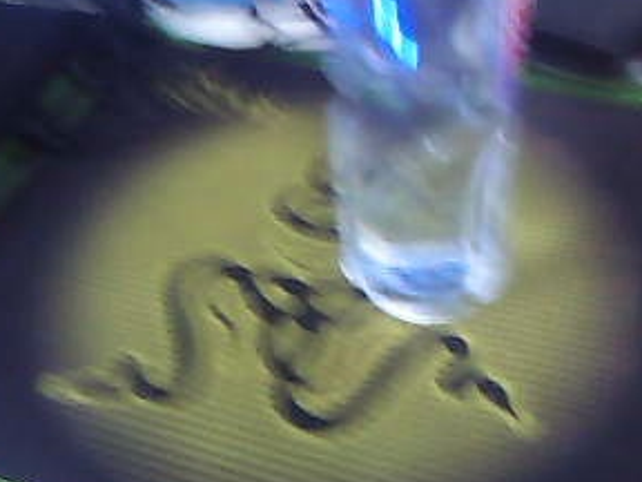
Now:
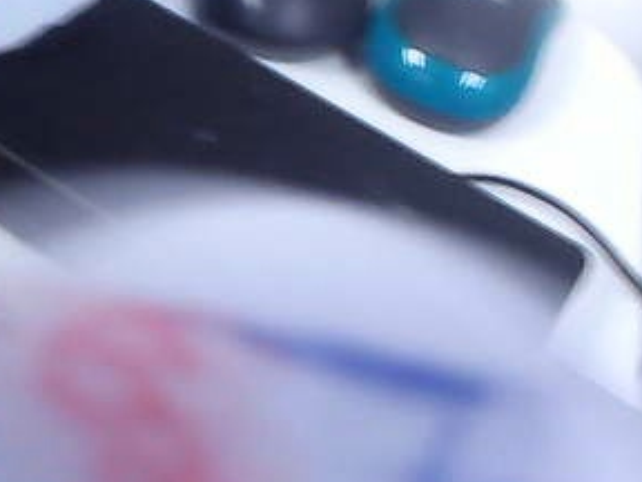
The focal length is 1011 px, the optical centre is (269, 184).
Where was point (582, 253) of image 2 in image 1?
out of view
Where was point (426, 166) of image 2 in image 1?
out of view
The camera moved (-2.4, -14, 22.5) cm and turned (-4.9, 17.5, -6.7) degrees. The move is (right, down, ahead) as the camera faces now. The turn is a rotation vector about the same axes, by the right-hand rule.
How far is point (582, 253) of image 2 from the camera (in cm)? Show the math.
Same point in image 1: out of view, so can't triangulate
Depth by eye ≈ 26.1 cm
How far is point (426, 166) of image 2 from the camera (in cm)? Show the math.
Same point in image 1: out of view, so can't triangulate
Depth by eye ≈ 26.9 cm
